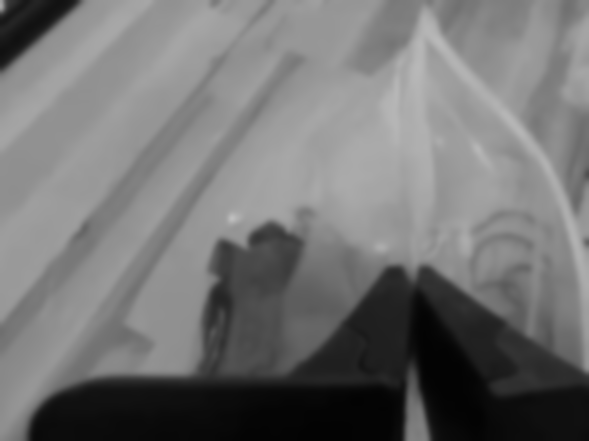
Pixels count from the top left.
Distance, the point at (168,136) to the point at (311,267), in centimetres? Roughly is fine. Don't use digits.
Sixteen centimetres.
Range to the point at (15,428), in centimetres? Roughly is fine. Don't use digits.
Twenty-seven centimetres.
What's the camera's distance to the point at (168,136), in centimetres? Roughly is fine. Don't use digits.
Thirty-five centimetres.
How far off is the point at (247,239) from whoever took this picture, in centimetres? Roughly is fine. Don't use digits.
Twenty-seven centimetres.
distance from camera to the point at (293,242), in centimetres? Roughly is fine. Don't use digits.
Twenty-seven centimetres.
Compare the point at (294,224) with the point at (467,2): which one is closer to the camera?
The point at (294,224).
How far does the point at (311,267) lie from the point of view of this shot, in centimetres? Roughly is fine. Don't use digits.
Twenty-six centimetres.
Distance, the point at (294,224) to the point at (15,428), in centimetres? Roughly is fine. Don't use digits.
Nineteen centimetres.
